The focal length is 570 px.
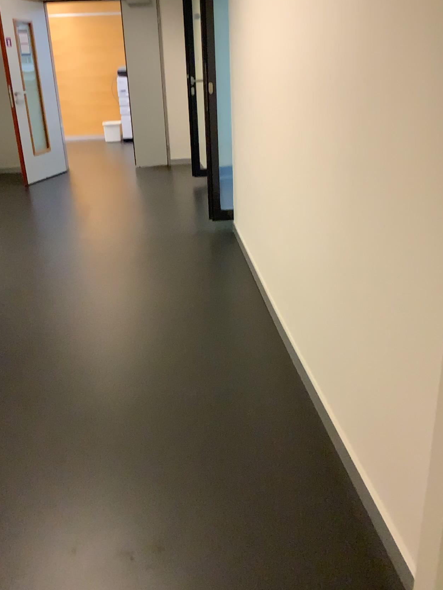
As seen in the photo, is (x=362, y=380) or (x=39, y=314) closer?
(x=362, y=380)

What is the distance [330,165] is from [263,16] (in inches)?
48.6

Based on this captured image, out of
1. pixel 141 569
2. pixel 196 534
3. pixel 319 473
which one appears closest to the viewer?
pixel 141 569

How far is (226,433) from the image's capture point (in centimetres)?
208

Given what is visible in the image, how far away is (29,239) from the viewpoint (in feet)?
14.5

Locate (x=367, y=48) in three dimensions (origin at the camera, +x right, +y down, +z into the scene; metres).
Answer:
(0.37, -0.63, 1.43)

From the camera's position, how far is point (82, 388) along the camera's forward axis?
7.86 ft

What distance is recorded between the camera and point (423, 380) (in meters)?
1.26

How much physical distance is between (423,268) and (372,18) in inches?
25.6

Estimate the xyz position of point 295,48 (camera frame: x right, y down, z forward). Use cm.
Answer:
(28, -95, 215)

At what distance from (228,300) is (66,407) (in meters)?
1.21

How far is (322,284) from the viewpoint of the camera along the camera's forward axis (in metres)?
2.04

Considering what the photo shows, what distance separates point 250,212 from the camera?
11.4ft

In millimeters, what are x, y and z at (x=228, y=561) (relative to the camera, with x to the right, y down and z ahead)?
(20, 723, 1548)

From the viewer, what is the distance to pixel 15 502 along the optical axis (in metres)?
1.79

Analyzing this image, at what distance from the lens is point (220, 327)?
2.90 m

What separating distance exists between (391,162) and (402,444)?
2.26 ft

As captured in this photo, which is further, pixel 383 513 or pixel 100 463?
pixel 100 463

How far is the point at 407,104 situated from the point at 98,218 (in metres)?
4.02

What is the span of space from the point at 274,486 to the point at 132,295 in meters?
1.75

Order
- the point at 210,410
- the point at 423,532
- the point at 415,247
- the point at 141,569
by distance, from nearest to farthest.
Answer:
1. the point at 423,532
2. the point at 415,247
3. the point at 141,569
4. the point at 210,410

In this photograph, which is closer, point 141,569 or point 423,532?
point 423,532

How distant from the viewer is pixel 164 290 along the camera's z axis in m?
3.36
